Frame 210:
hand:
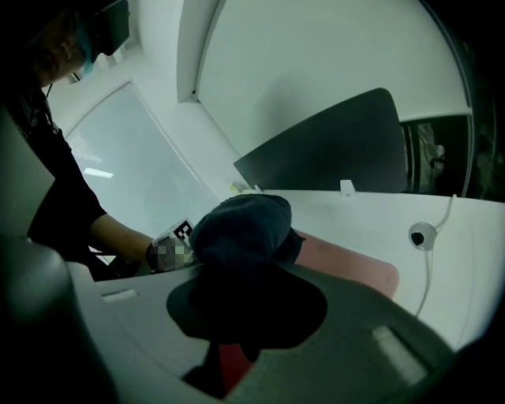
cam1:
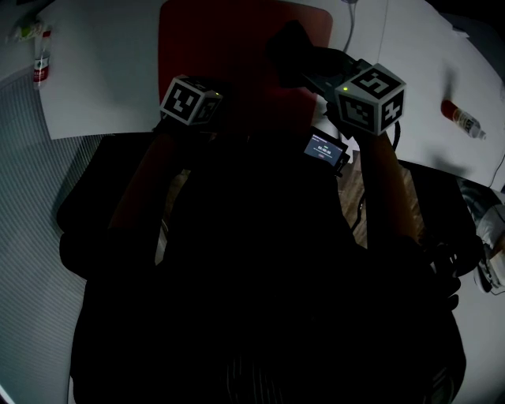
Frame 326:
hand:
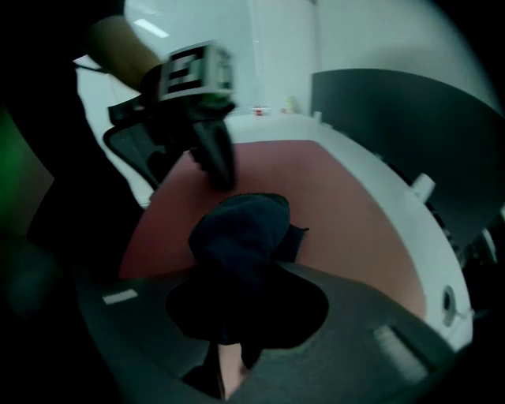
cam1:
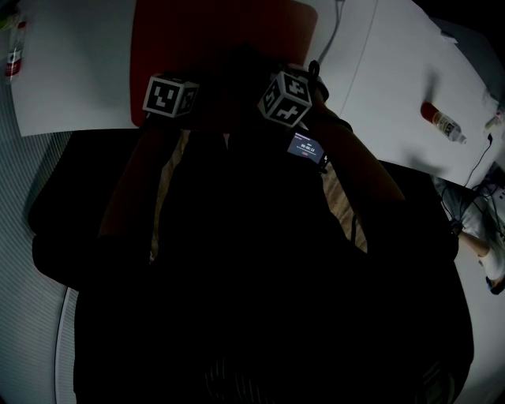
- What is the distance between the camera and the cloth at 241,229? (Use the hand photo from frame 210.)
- Approximately 94 millimetres.
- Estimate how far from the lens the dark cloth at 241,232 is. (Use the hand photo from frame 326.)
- Approximately 91 millimetres.
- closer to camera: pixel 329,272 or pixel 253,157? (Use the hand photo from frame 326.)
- Pixel 329,272.
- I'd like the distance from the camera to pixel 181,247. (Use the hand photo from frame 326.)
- Approximately 120 millimetres.
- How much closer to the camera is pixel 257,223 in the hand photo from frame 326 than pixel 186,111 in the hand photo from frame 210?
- 694 millimetres.
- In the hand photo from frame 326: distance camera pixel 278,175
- Approximately 211 millimetres.
